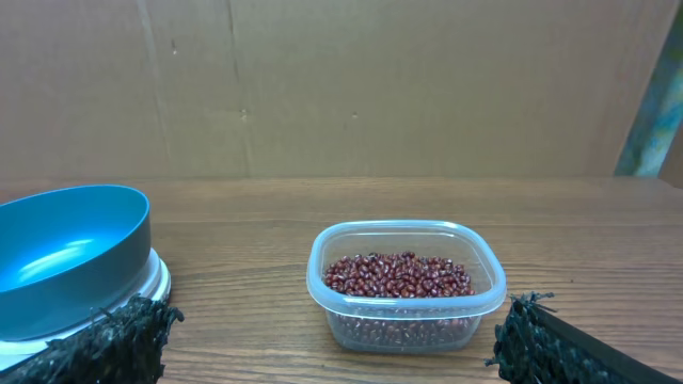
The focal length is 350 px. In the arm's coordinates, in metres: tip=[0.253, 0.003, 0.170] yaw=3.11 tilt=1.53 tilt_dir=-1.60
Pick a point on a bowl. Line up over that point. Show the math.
Bowl: pixel (75, 229)
Spot straight below the gripper: below the picture
Offset right in the picture ≈ -0.285 m
Offset up in the picture ≈ 0.237 m
Picture right, in the arm's axes = (cos(yaw), sin(yaw)) = (cos(3.11), sin(3.11)) = (-1.000, 0.032)
Picture up, in the arm's axes = (-sin(yaw), cos(yaw)) = (-0.032, -1.000)
Move = offset right × picture right + offset up × picture up = -0.285 × (-1.000, 0.032) + 0.237 × (-0.032, -1.000) = (0.277, -0.246) m
Target = tip + move = (0.253, 0.003) + (0.277, -0.246) = (0.530, -0.243) m
Length of the move = √(0.277² + (-0.246)²) = 0.370 m
Lined up already (within 0.02 m)? 0.370 ≥ 0.02, so no
